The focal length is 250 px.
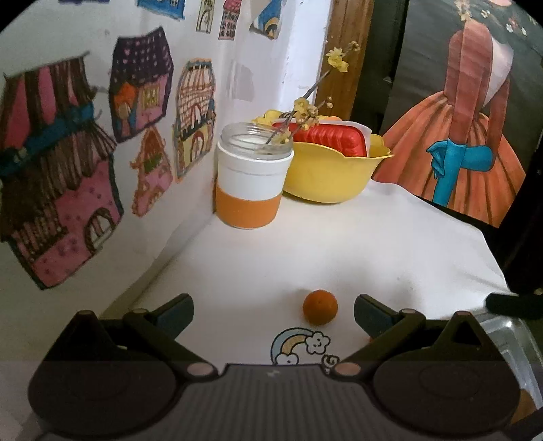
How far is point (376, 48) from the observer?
49.3 cm

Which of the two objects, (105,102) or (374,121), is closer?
(105,102)

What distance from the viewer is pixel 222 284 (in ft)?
0.74

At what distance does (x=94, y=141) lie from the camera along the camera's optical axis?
0.324 ft

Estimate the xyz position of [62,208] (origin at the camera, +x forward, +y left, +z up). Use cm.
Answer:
(9.4, 10.7, 1.4)

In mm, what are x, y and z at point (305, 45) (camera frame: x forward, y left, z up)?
(384, -62, 372)

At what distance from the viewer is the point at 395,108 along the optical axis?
578 millimetres

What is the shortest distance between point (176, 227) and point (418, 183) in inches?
28.92

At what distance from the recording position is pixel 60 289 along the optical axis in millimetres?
101

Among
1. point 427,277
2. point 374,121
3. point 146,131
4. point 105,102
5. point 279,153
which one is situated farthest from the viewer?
point 374,121

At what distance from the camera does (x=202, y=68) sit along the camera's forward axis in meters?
0.18

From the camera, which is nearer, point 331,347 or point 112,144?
point 112,144

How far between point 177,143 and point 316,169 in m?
0.18

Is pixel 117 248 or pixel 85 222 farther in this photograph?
pixel 117 248

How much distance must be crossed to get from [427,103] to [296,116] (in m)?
0.54

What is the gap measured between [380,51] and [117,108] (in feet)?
2.26

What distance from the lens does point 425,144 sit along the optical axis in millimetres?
611

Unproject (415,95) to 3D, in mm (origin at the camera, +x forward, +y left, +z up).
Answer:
(538, -395, 391)

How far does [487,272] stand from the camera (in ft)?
1.00

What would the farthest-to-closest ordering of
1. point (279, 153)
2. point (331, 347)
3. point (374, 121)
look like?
point (374, 121) → point (279, 153) → point (331, 347)

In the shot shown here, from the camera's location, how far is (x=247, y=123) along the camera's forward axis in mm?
279

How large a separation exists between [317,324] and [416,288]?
0.475ft

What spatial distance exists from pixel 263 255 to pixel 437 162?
673 millimetres
